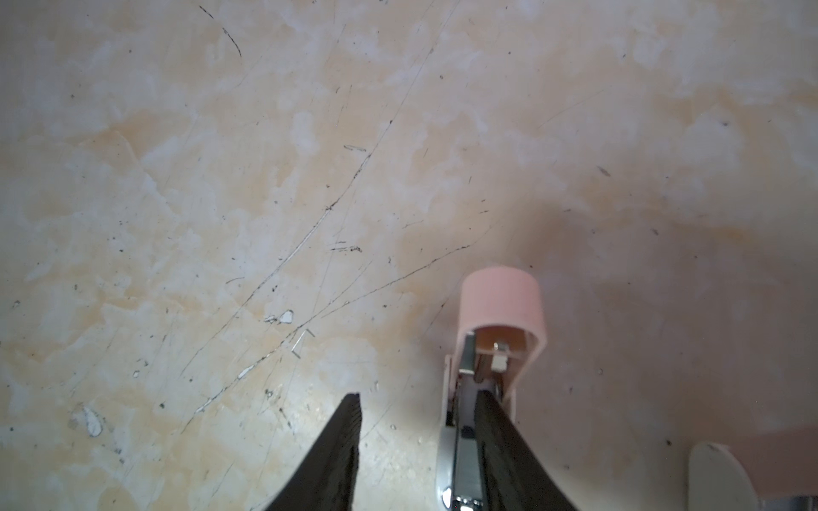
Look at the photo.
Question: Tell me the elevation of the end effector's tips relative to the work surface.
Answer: 4.1 cm

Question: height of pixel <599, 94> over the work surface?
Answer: 0.0 cm

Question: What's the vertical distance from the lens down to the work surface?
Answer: 14.1 cm

